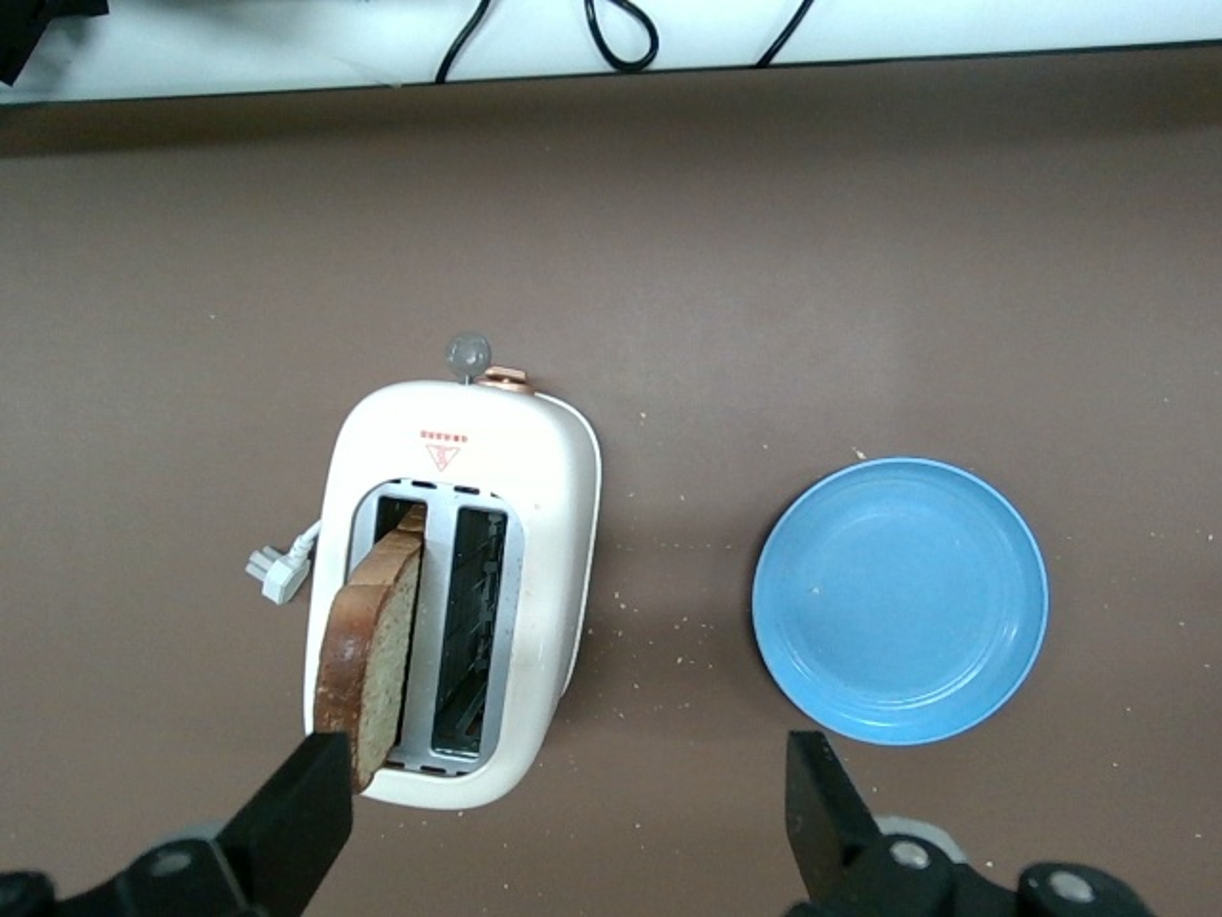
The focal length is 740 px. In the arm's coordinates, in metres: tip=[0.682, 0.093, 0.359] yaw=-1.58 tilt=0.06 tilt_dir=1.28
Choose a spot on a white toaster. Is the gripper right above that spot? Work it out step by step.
White toaster: pixel (499, 459)
Where the gripper would land: (632, 517)
Gap right in the picture ~ -0.058 m
Gap up in the picture ~ 0.052 m
Picture right, in the arm's axes = (cos(yaw), sin(yaw)) = (cos(-1.58), sin(-1.58)) = (-0.009, -1.000)
Picture up, in the arm's axes = (-sin(yaw), cos(yaw)) = (1.000, -0.009)
Move = gap right * picture right + gap up * picture up = -0.058 * (-0.009, -1.000) + 0.052 * (1.000, -0.009) = (0.053, 0.058) m
Target = tip + move = (0.682, 0.093) + (0.053, 0.058) = (0.735, 0.151) m
Distance to move = sqrt(0.053**2 + 0.058**2) = 0.079 m
Lined up (within 0.02 m)? 0.079 >= 0.02, so no
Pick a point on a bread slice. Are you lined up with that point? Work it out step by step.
Bread slice: pixel (367, 640)
Where the gripper would land: (632, 517)
Gap right in the picture ~ -0.100 m
Gap up in the picture ~ -0.017 m
Picture right, in the arm's axes = (cos(yaw), sin(yaw)) = (cos(-1.58), sin(-1.58)) = (-0.009, -1.000)
Picture up, in the arm's axes = (-sin(yaw), cos(yaw)) = (1.000, -0.009)
Move = gap right * picture right + gap up * picture up = -0.100 * (-0.009, -1.000) + (-0.017) * (1.000, -0.009) = (-0.016, 0.100) m
Target = tip + move = (0.682, 0.093) + (-0.016, 0.100) = (0.666, 0.193) m
Distance to move = sqrt((-0.016)**2 + 0.100**2) = 0.101 m
Lined up (within 0.02 m)? 0.101 >= 0.02, so no
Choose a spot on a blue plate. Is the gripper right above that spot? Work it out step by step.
Blue plate: pixel (902, 597)
Where the gripper would land: (632, 517)
Gap right in the picture ~ 0.188 m
Gap up in the picture ~ -0.058 m
Picture right, in the arm's axes = (cos(yaw), sin(yaw)) = (cos(-1.58), sin(-1.58)) = (-0.009, -1.000)
Picture up, in the arm's axes = (-sin(yaw), cos(yaw)) = (1.000, -0.009)
Move = gap right * picture right + gap up * picture up = 0.188 * (-0.009, -1.000) + (-0.058) * (1.000, -0.009) = (-0.060, -0.187) m
Target = tip + move = (0.682, 0.093) + (-0.060, -0.187) = (0.622, -0.094) m
Distance to move = sqrt((-0.060)**2 + (-0.187)**2) = 0.196 m
Lined up (within 0.02 m)? 0.196 >= 0.02, so no
